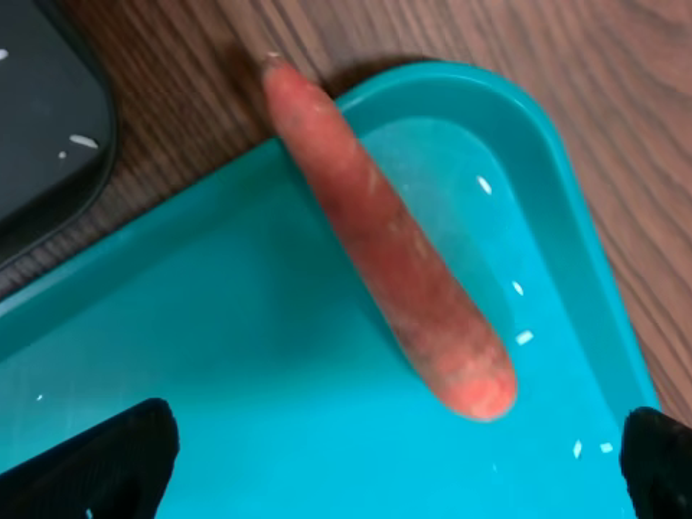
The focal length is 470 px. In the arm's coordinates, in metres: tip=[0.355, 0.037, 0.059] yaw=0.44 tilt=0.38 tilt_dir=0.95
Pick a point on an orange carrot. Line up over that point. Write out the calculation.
Orange carrot: at (446, 333)
Going straight down, the gripper lands at: (332, 311)
Offset right in the picture ≈ 0.028 m
Offset up in the picture ≈ 0.001 m
Picture right, in the arm's axes = (cos(yaw), sin(yaw)) = (cos(0.44), sin(0.44)) = (0.905, 0.426)
Picture up, in the arm's axes = (-sin(yaw), cos(yaw)) = (-0.426, 0.905)
Move = offset right · picture right + offset up · picture up = 0.028 · (0.905, 0.426) + 0.001 · (-0.426, 0.905) = (0.025, 0.013) m
New position = tip + move = (0.355, 0.037) + (0.025, 0.013) = (0.380, 0.050) m
Length of the move = √(0.025² + 0.013²) = 0.028 m
Lined up to begin with (within 0.02 m)? 0.028 ≥ 0.02, so no
